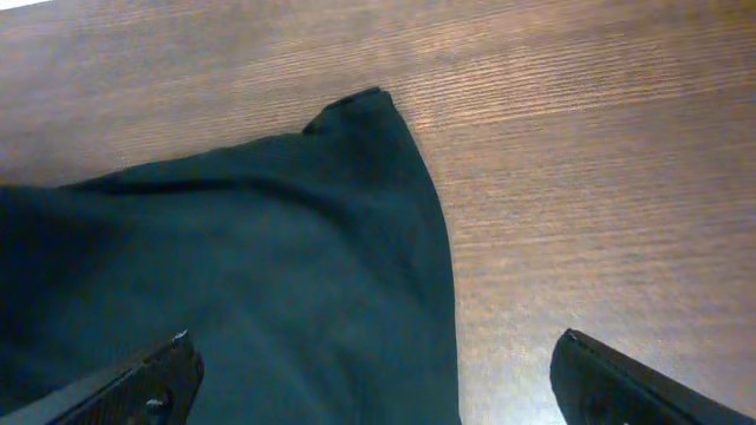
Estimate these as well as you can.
What lateral correction lines the TCP up with the long black fabric garment at x=264, y=243, in cm? Answer: left by 7.1 cm
In gripper-forward terms, how far away is the long black fabric garment at x=264, y=243 from the tips, in cm? Answer: roughly 14.0 cm
